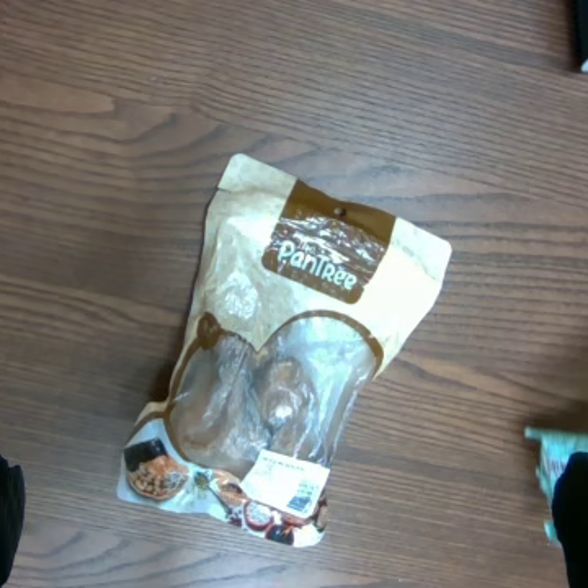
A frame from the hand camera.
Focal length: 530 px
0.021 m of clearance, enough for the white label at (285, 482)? no
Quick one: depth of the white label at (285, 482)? 0.328 m
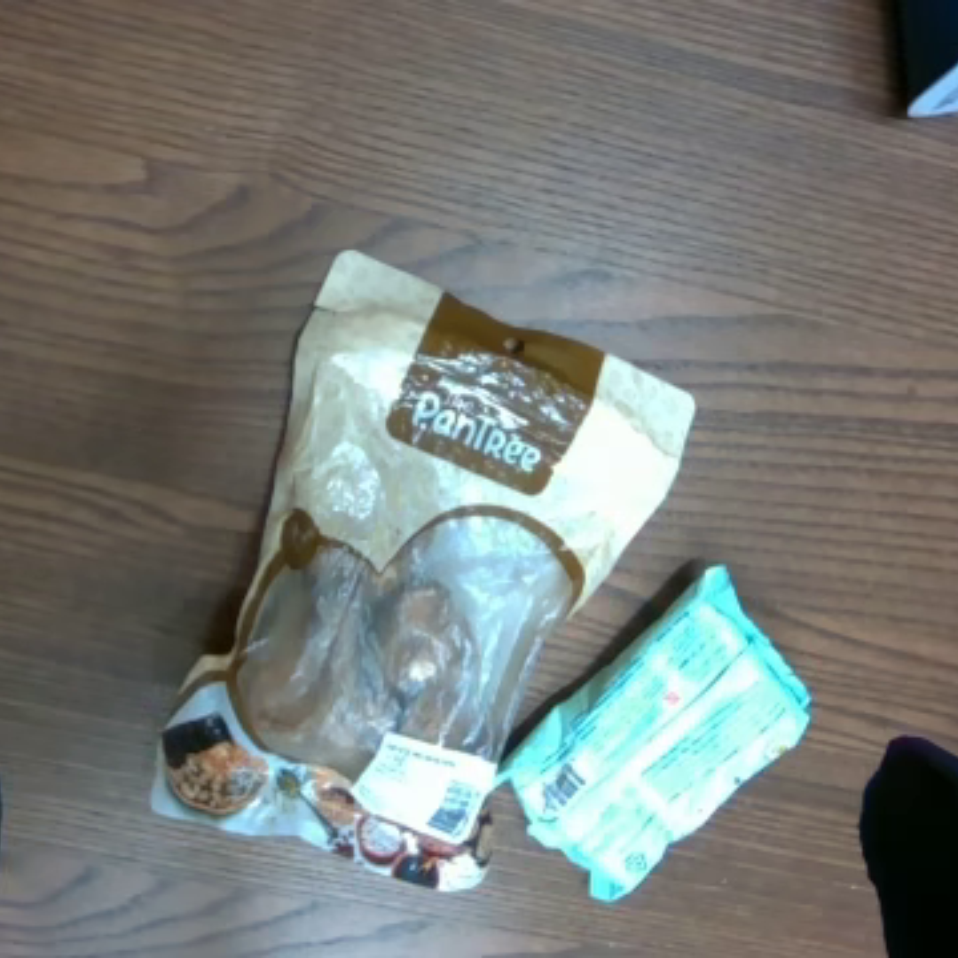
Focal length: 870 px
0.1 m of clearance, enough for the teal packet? yes
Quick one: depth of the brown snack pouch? 0.333 m
